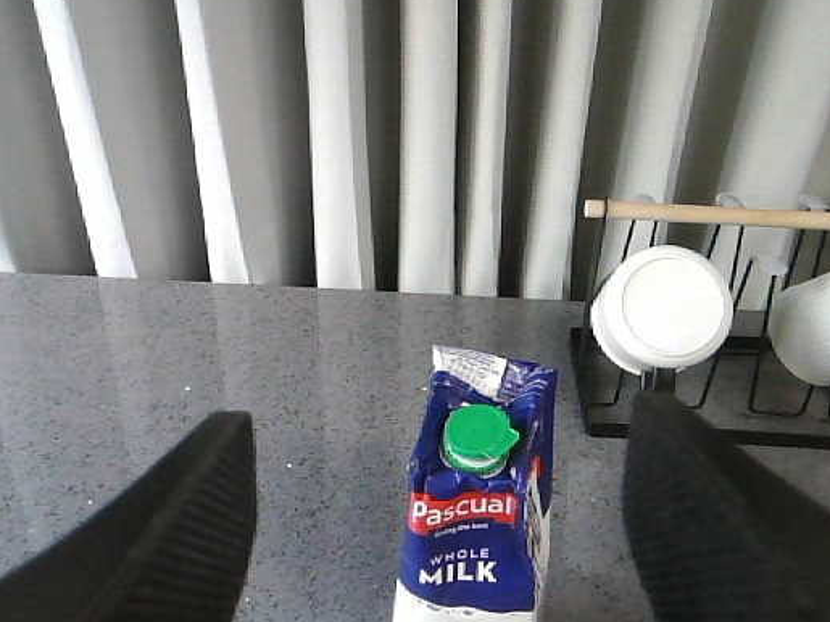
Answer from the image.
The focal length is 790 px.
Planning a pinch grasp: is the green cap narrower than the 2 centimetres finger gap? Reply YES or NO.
NO
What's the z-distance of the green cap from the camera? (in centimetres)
35.4 centimetres
